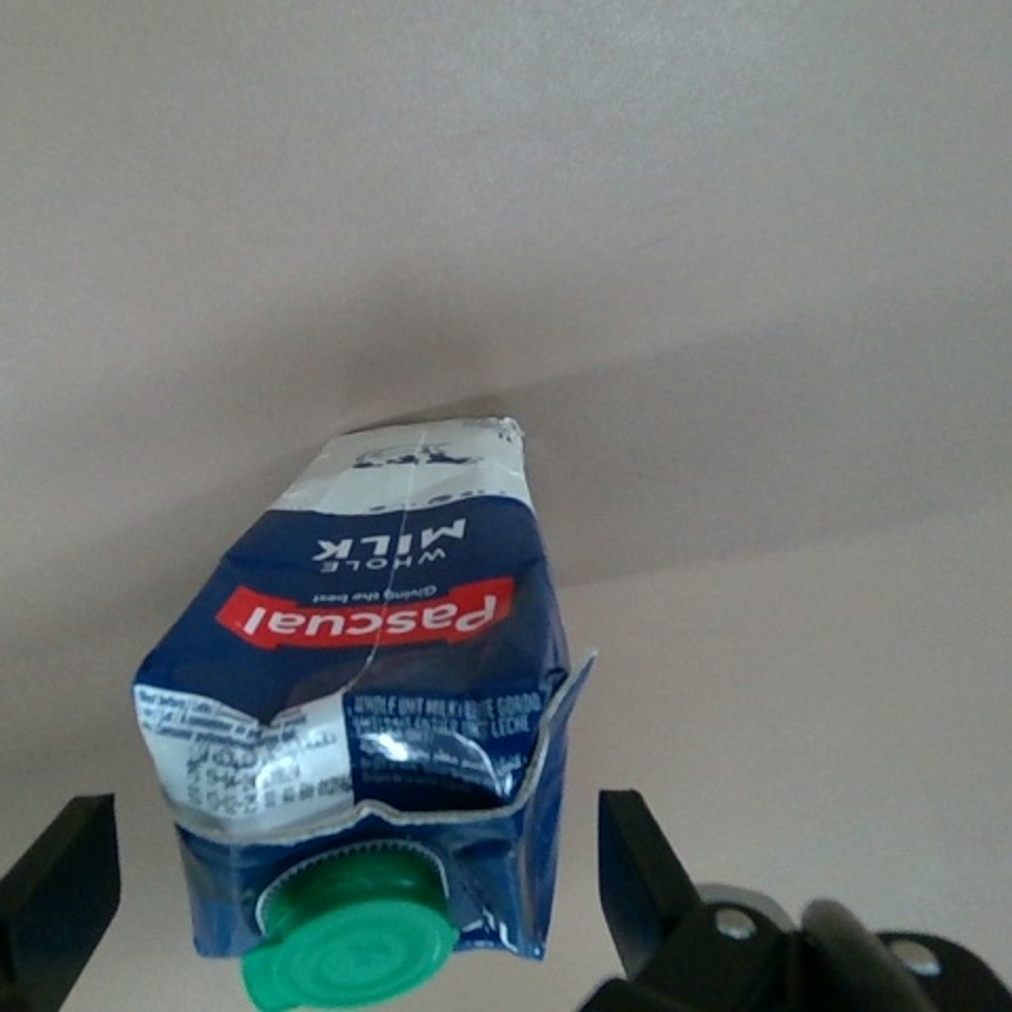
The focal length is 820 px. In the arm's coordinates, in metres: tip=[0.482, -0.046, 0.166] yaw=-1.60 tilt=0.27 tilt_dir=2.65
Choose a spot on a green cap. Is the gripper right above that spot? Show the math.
Green cap: at (357, 926)
Spot straight below the gripper: (358, 806)
Offset right in the image: about 0.007 m
Offset up in the image: about 0.008 m (as if seen from straight overhead; perspective puts the point's pixel below the landing spot)
Image right, in the arm's axes = (cos(yaw), sin(yaw)) = (cos(-1.60), sin(-1.60)) = (-0.029, -1.000)
Image up, in the arm's axes = (-sin(yaw), cos(yaw)) = (1.000, -0.029)
Move = offset right * image right + offset up * image up = 0.007 * (-0.029, -1.000) + 0.008 * (1.000, -0.029) = (0.008, -0.007) m
New position = tip + move = (0.482, -0.046) + (0.008, -0.007) = (0.490, -0.053) m
Length of the move = sqrt(0.008^2 + (-0.007)^2) = 0.011 m
Lined up (within 0.02 m)? 0.011 < 0.02, so yes
